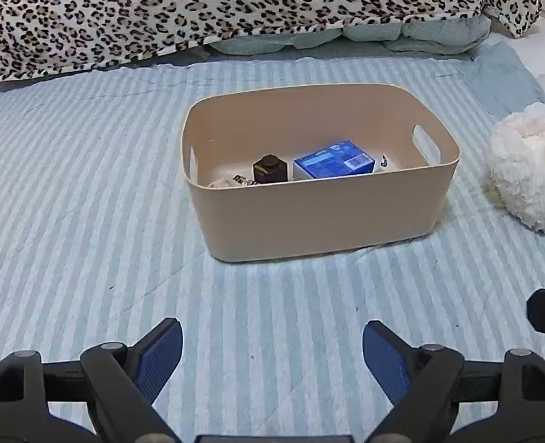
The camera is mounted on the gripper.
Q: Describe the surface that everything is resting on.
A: A light blue striped bedsheet
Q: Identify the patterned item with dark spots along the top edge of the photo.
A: It is a piece of leopard-print fabric.
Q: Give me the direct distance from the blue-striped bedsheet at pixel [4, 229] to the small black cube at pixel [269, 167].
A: 38 centimetres
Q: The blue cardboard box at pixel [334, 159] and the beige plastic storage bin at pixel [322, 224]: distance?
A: 15 centimetres
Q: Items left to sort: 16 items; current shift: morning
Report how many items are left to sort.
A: There are 16 items left to sort.
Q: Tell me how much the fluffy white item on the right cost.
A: I can't tell its price from the photo.
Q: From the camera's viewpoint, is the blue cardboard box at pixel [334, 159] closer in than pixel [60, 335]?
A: no
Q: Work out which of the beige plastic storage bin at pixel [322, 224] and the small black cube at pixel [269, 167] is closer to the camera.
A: the beige plastic storage bin
